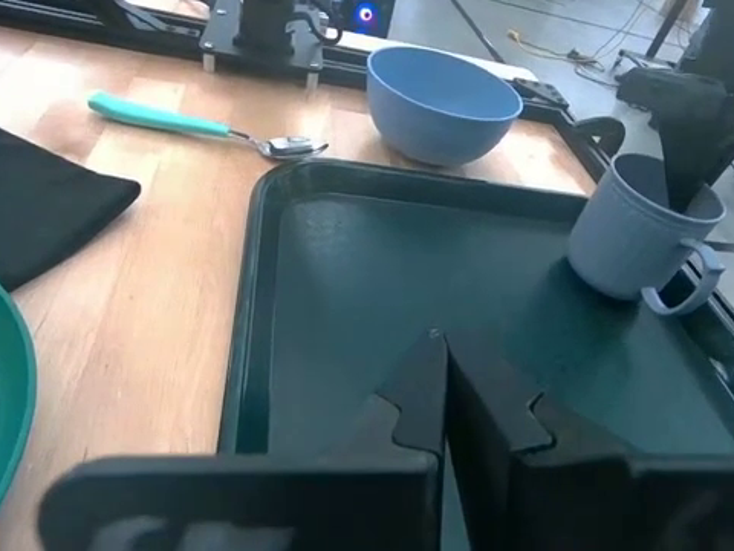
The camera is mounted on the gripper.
Which is the closer of the two, the surface at (383, 146) or the mug at (632, 230)? Reply in plain English.
The nearer one is the mug at (632, 230).
What's the camera depth reading for the tray at (370, 276)? Reply in plain English.
Its depth is about 0.348 metres.
Tell me the distance between the camera and the surface at (228, 159). Reply in plain English.
Looks like 0.417 metres.
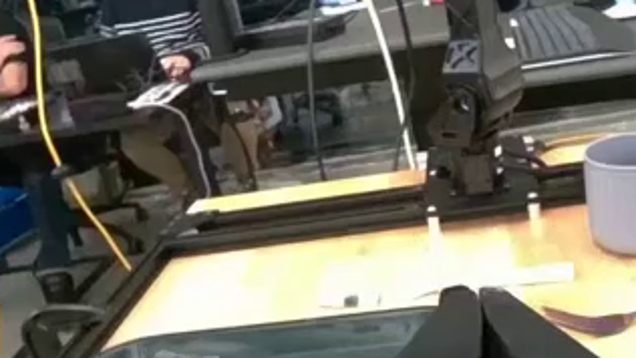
Which is the closer of the two, the surface at (246, 356) or the surface at (157, 25)? Reply in plain English.
The nearer one is the surface at (246, 356).
What's the camera depth reading for the surface at (109, 61)? Reply in plain English.
Its depth is about 2.260 metres.
Tell me the distance between the camera and the cup at (634, 192). Reply in plain English.
Looks like 0.528 metres.
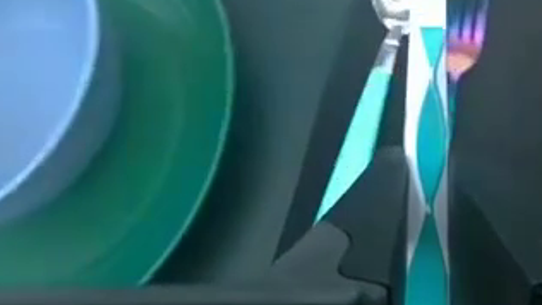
Which is the closer of the two, the surface at (314, 36) or the surface at (431, 213)? Reply in plain English.
The nearer one is the surface at (431, 213).
What's the camera depth reading for the surface at (381, 79)? Reply in plain English.
Its depth is about 0.285 metres.
Tell me the distance between the camera and the surface at (48, 28). Reply in plain English.
Looks like 0.313 metres.
